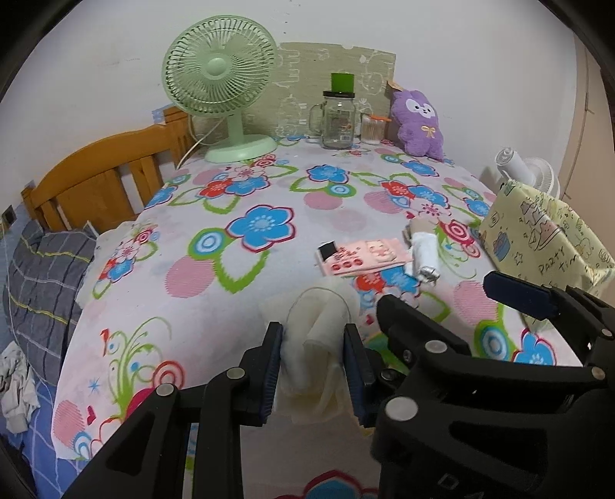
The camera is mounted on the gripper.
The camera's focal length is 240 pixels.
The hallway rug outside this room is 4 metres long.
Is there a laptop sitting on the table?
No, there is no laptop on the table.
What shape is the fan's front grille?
The fan's front grille is round.
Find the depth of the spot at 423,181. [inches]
Around 15.2 inches
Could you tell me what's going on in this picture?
A black gripper reaches toward a bunched-up white cloth on a table with a colourful floral covering, with a fan, a glass jar and a purple plush toy near the wall.
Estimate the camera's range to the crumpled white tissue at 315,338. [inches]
Around 3.8 inches
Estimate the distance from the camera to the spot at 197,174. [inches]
Around 16.0 inches
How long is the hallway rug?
The hallway rug is 4 metres long.
